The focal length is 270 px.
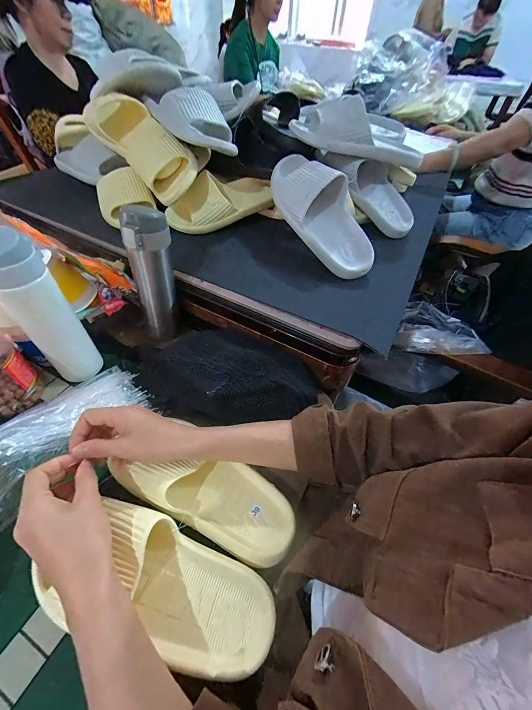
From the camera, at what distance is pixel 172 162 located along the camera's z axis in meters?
0.516

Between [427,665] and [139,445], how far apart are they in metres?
0.286

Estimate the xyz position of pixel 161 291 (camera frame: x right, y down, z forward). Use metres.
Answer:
(-0.179, -0.108, 0.465)

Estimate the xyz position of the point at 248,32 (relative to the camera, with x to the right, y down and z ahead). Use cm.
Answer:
(-8.9, -168.5, 142.4)

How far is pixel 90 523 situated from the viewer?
0.251m

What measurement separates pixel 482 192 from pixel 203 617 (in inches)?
57.98

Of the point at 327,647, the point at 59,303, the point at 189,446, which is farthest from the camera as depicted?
the point at 59,303

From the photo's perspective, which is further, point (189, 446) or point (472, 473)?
point (189, 446)

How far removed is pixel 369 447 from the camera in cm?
31.2

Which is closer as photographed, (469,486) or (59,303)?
(469,486)

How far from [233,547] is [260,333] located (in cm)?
30.4

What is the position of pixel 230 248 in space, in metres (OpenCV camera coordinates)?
(-0.072, -0.215, 0.551)

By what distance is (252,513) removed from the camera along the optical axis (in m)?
0.327

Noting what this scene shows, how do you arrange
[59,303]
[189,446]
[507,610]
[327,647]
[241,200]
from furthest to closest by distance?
1. [241,200]
2. [59,303]
3. [189,446]
4. [327,647]
5. [507,610]

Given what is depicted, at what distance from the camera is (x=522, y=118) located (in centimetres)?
66.8

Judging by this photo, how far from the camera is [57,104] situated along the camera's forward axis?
106.3 cm

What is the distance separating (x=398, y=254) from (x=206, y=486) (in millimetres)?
574

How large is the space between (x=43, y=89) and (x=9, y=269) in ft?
4.161

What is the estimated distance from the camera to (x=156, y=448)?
30.3cm

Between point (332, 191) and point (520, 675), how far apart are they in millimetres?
578

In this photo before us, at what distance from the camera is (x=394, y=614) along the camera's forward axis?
0.611ft

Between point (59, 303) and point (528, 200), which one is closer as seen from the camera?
point (59, 303)

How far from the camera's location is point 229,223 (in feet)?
1.903
